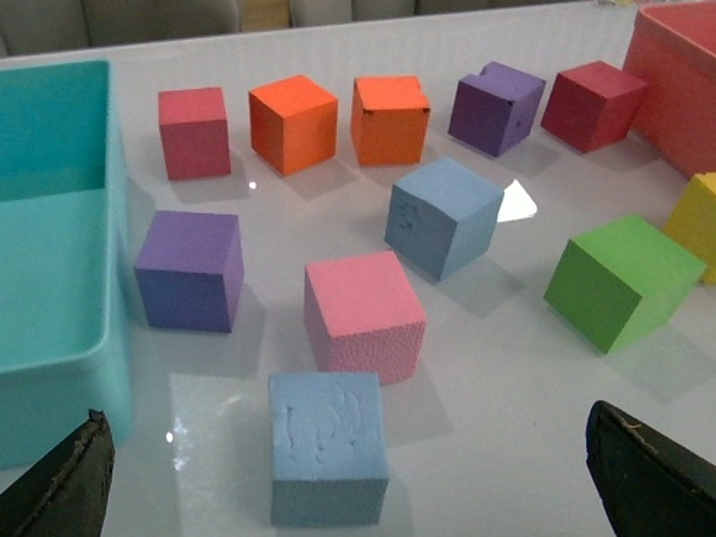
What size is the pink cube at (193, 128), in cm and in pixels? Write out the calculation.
Physical size ≈ 7.9 cm
Opposite edges: (190, 89), (197, 177)
Size in the image = √((197 − 190)² + (177 − 89)²) = 88 px
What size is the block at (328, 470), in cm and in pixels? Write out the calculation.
Physical size ≈ 8.1 cm
Opposite edges: (327, 374), (330, 525)
Size in the image = √((330 − 327)² + (525 − 374)²) = 151 px
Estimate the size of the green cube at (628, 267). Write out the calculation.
Physical size ≈ 8.4 cm
Opposite edges: (581, 332), (656, 229)
Size in the image = √((656 − 581)² + (332 − 229)²) = 127 px
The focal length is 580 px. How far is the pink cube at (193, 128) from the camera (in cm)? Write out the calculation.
Depth = focal length × physical size / size in the image = 580 × 7.9 / 88 = 52.1 cm
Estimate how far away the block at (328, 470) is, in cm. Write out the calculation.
Depth = focal length × physical size / size in the image = 580 × 8.1 / 151 = 31.1 cm
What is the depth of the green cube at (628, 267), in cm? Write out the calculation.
Depth = focal length × physical size / size in the image = 580 × 8.4 / 127 = 38.4 cm
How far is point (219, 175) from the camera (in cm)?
54.7
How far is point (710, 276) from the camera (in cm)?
43.6
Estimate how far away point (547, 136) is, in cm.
59.2
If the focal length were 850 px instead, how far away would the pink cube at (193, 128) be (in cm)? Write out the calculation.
Depth = focal length × physical size / size in the image = 850 × 7.9 / 88 = 76.3 cm
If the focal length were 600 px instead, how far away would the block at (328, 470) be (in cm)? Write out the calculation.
Depth = focal length × physical size / size in the image = 600 × 8.1 / 151 = 32.2 cm
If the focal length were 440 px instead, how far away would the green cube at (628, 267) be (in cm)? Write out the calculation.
Depth = focal length × physical size / size in the image = 440 × 8.4 / 127 = 29.1 cm
